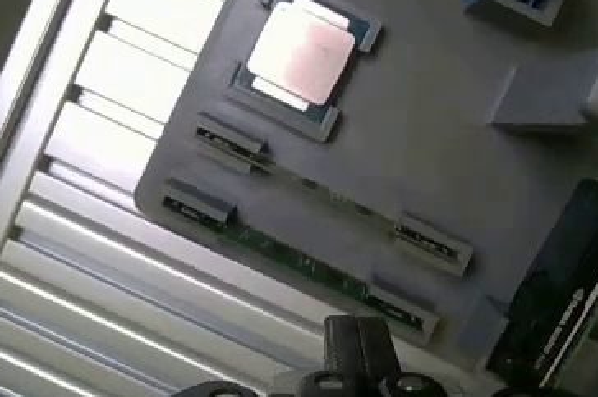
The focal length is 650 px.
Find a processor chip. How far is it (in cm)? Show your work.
Position in the image: (299, 54)
Opposite edges: (261, 32), (342, 73)
Size in the image = sqrt((342 - 261)^2 + (73 - 32)^2) = 91 px
True size ≈ 4.3 cm
Depth = focal length * true size / size in the image = 650 * 4.3 / 91 = 30.7 cm
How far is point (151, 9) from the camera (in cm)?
32.9
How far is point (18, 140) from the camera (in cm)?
33.5
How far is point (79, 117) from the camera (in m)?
0.33
